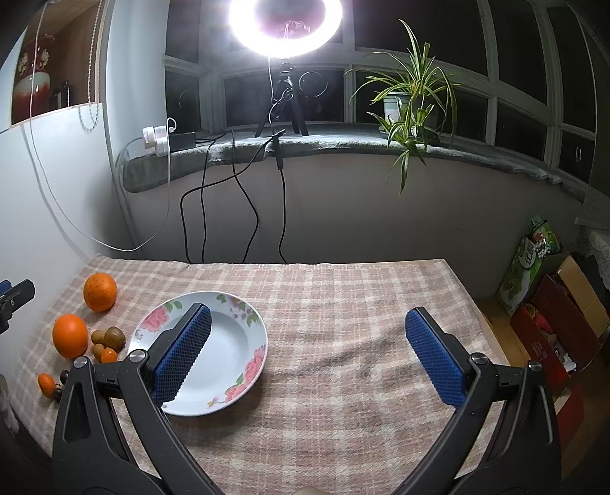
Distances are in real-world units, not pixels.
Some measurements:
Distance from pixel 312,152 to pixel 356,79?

Approx. 85.4 cm

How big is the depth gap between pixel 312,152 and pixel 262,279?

Approx. 6.0 cm

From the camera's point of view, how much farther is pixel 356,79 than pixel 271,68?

Approx. 49.2 cm

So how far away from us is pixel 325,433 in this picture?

Approx. 16.3 cm

